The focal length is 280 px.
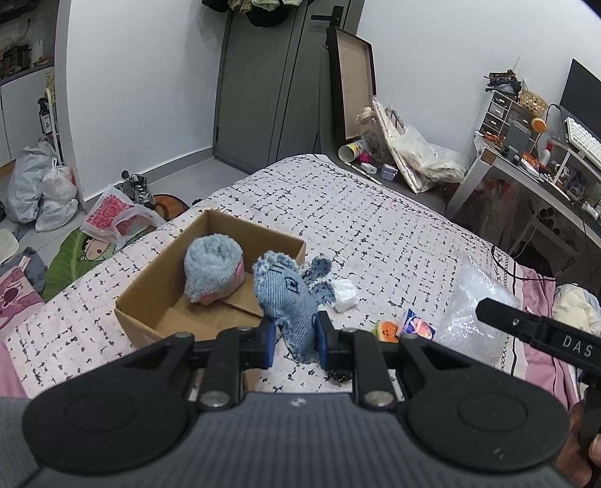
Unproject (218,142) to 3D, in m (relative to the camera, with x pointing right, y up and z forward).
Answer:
(-0.515, 0.701, 1.674)

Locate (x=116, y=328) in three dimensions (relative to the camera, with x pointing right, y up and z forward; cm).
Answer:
(-24.3, -10.5, 30.7)

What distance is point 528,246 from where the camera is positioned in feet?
2.87

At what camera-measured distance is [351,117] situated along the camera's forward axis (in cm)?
88.0

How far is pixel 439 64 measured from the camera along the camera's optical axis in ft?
2.69

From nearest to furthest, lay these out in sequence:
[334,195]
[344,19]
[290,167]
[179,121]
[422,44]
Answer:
[334,195] → [290,167] → [422,44] → [344,19] → [179,121]

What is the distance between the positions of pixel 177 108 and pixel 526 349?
1.73 meters

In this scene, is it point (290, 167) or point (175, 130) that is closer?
point (290, 167)

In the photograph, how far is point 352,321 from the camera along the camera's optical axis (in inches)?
15.39

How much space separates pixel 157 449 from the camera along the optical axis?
3.9cm

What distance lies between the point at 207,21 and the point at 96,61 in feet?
2.12

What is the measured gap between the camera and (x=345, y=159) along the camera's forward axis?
0.92m

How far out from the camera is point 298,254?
0.34 m

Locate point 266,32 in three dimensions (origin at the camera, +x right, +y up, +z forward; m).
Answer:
(-0.158, 1.122, 1.107)

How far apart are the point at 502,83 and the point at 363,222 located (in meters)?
0.80

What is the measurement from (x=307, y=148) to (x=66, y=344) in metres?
1.33

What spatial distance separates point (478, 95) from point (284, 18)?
0.96 m

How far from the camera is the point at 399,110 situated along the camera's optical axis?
3.373ft

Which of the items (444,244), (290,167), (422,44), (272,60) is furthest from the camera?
(272,60)

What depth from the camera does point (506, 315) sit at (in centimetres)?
13.4

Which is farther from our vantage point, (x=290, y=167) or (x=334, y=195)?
(x=290, y=167)

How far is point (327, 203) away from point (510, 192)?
2.438 feet

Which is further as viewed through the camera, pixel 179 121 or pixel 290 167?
pixel 179 121
